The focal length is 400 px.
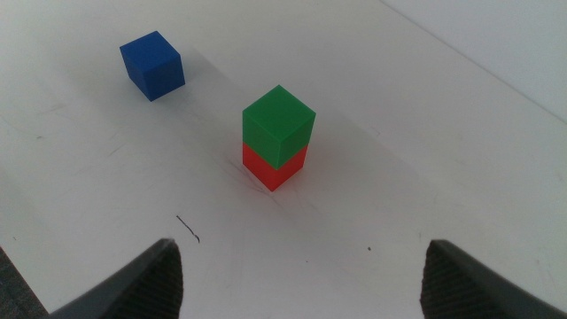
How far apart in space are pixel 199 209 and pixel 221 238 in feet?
0.133

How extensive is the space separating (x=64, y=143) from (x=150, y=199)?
123 mm

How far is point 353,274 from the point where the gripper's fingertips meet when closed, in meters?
0.304

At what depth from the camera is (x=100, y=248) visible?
0.391 metres

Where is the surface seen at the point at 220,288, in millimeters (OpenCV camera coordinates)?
(-60, 123, 382)

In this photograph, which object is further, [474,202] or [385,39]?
[385,39]

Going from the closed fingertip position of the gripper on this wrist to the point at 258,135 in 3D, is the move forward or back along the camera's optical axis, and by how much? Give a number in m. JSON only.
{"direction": "forward", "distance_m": 0.262}

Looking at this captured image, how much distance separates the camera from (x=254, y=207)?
1.413ft

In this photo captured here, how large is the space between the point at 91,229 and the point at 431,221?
1.176 ft

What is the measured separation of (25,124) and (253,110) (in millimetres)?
278

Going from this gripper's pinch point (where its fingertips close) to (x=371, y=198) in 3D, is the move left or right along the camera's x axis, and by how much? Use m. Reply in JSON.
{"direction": "right", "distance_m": 0.093}

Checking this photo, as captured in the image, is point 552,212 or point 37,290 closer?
point 37,290

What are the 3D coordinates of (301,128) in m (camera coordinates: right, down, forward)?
(0.017, -0.028, 0.373)

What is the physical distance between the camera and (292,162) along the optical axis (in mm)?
427

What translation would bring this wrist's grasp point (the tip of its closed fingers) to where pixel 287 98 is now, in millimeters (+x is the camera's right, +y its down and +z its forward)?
(-3, -89, 263)

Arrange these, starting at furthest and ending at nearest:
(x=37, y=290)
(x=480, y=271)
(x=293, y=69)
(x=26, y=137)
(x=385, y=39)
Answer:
1. (x=385, y=39)
2. (x=293, y=69)
3. (x=26, y=137)
4. (x=37, y=290)
5. (x=480, y=271)

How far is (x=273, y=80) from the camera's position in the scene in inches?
20.51

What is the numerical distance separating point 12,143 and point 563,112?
0.682 metres

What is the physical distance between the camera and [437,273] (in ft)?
0.356

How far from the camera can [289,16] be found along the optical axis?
1.909 feet

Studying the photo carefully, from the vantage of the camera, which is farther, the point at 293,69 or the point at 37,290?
the point at 293,69

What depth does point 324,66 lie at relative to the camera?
0.541 meters

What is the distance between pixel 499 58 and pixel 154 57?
0.453 meters

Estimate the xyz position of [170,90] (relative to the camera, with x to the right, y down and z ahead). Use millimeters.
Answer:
(-140, -84, 499)

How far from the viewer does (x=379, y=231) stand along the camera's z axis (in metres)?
0.432

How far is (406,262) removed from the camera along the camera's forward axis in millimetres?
418

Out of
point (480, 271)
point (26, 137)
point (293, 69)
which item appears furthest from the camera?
point (293, 69)
